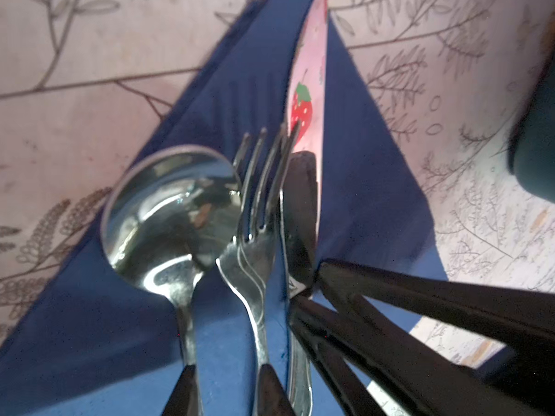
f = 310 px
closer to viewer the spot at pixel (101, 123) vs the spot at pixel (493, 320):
the spot at pixel (101, 123)
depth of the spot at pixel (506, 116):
176 mm
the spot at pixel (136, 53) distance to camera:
61 mm
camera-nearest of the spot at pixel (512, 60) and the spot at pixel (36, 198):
the spot at pixel (36, 198)
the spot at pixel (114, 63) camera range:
59 mm
